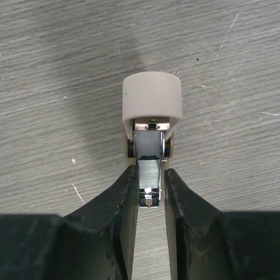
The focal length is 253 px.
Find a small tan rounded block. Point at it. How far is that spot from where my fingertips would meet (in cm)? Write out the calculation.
Where the fingertips would meet: at (150, 174), depth ≈ 14.9 cm
Small tan rounded block: at (152, 95), depth ≈ 8.7 cm
Forward = object depth − fingertip depth = 8.7 − 14.9 = -6.2 cm
Right of the fingertips ≈ 0.2 cm
Down from the fingertips ≈ -3.4 cm
Total distance = √(forward² + right² + down²) = √((-6.2)² + 0.2² + (-3.4)²) = 7.1 cm
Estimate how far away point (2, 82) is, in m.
0.14
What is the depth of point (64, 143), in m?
0.16
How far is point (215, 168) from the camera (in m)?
0.17
